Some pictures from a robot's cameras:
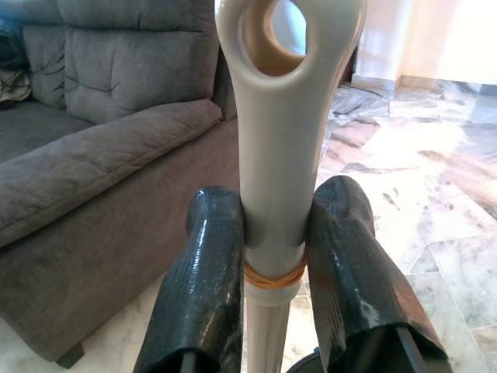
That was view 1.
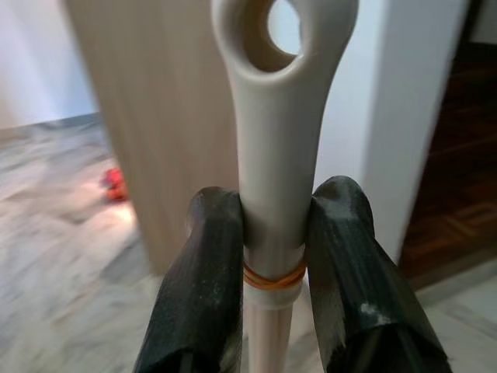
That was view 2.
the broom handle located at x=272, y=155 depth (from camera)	7.4 cm
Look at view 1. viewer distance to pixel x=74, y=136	76.1 cm
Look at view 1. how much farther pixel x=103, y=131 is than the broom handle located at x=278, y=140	70.0 cm
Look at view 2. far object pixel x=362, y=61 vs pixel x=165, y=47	pixel x=165, y=47
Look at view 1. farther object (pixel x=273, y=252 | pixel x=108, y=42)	pixel x=108, y=42
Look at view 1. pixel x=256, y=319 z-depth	12.1 cm
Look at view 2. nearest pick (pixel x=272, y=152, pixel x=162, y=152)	pixel x=272, y=152
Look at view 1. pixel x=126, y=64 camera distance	92.4 cm
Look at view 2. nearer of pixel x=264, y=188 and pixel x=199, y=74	pixel x=264, y=188
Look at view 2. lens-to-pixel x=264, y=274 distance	10.0 cm
